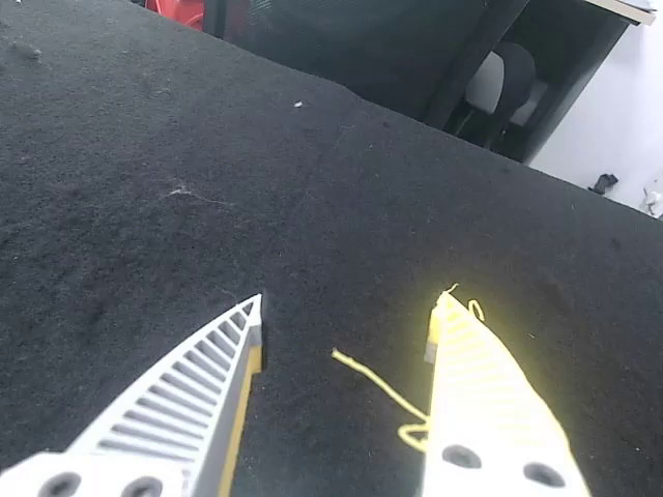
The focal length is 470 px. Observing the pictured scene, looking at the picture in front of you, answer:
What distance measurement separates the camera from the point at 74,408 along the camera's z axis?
0.613 feet

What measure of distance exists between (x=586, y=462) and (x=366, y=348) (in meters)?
0.120

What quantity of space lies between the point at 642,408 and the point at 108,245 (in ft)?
1.000

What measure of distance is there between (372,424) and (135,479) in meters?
0.164

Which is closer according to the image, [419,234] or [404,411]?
[404,411]

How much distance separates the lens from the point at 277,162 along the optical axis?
329mm

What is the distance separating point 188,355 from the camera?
10.6 cm

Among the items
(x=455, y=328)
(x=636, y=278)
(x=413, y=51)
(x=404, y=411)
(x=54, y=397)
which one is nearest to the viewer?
(x=455, y=328)

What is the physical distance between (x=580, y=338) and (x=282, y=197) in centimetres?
20.5

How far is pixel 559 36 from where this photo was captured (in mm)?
1567

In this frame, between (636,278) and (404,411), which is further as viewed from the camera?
(636,278)

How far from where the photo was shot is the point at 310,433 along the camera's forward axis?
0.207 metres

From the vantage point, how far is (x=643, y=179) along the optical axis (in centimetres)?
176.7

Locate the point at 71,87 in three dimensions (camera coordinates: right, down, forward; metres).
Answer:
(-0.171, -0.108, 0.328)

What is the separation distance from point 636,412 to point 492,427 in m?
0.236

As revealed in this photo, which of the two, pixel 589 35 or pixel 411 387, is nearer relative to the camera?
pixel 411 387

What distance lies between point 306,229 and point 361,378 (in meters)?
0.100

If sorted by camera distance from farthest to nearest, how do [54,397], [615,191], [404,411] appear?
[615,191]
[404,411]
[54,397]

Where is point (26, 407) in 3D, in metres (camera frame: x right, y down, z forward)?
(-0.113, 0.063, 0.183)

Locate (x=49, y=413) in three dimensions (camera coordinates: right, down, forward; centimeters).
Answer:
(-10.4, 6.6, 18.3)

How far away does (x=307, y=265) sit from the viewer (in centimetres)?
27.1

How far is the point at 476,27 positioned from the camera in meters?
0.619

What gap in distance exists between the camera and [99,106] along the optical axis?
0.321 m
